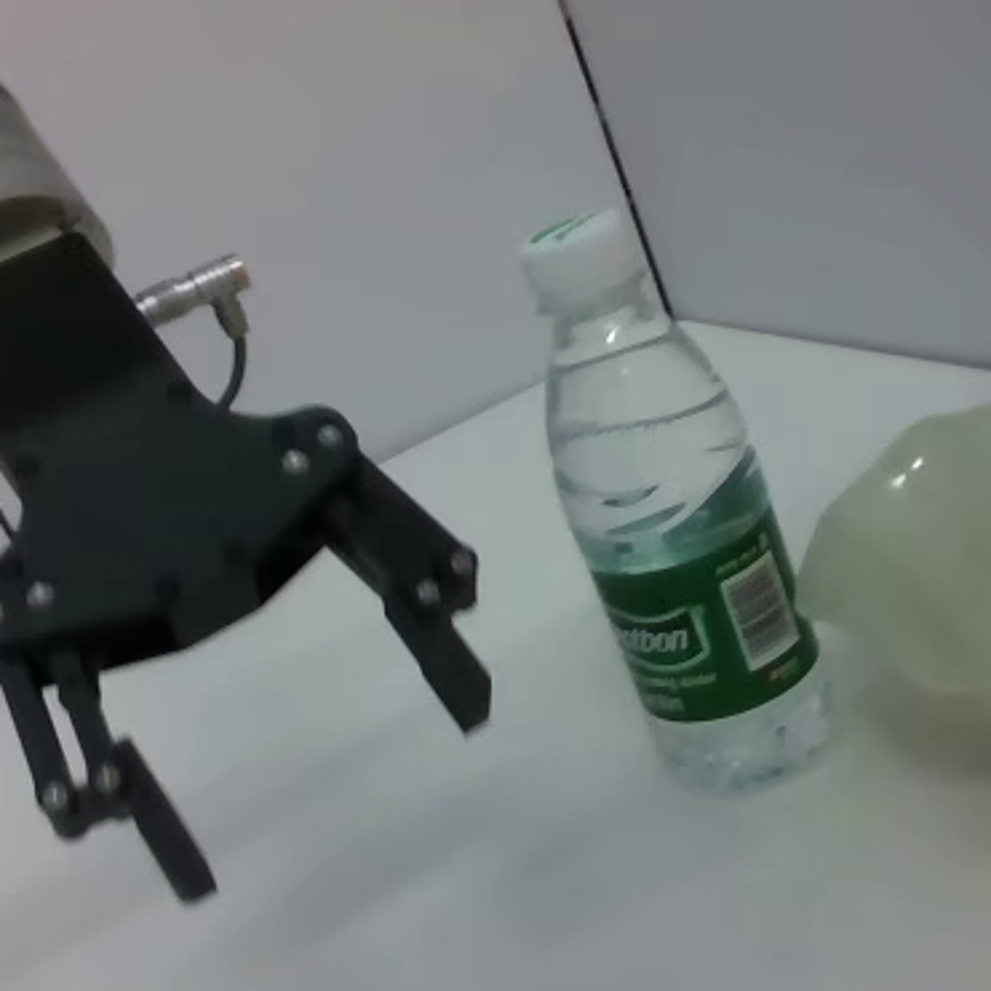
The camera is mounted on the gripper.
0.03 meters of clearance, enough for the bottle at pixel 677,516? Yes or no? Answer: no
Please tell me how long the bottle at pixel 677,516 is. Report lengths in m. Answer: It measures roughly 0.177 meters.
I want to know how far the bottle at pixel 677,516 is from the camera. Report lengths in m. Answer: Maybe 0.459 meters.
